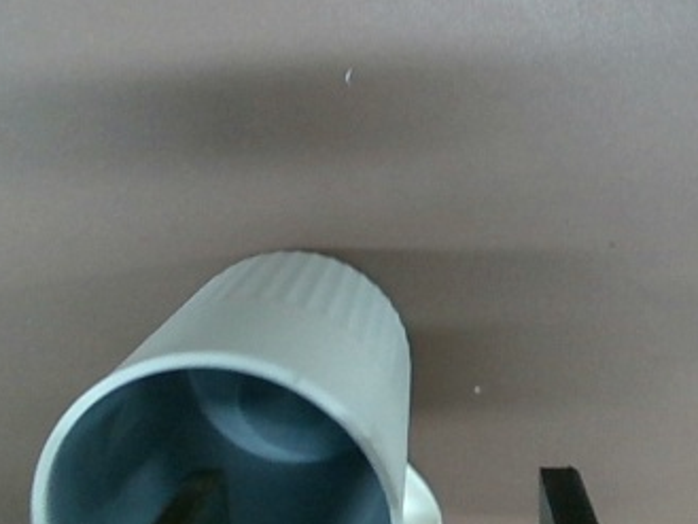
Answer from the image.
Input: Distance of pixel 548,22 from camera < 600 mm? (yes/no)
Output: Yes.
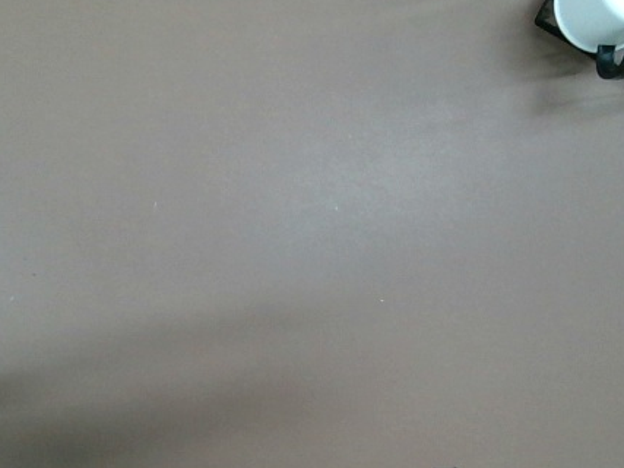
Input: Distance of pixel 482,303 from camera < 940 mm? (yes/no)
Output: Yes.
